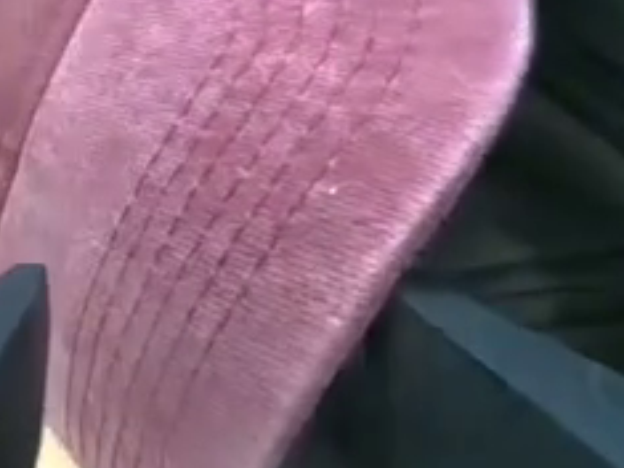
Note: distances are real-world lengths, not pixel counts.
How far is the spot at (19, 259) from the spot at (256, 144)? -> 4.8 cm
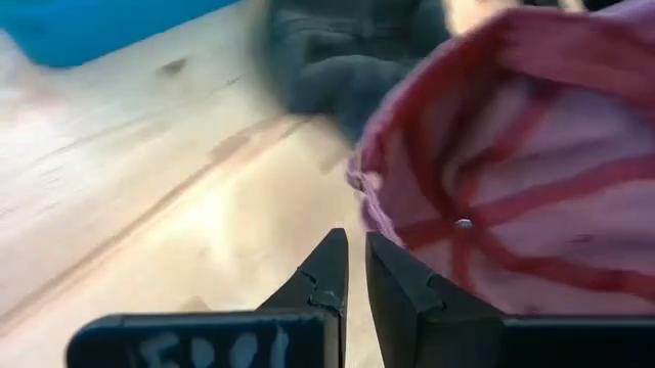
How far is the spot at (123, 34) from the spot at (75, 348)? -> 23.2 cm
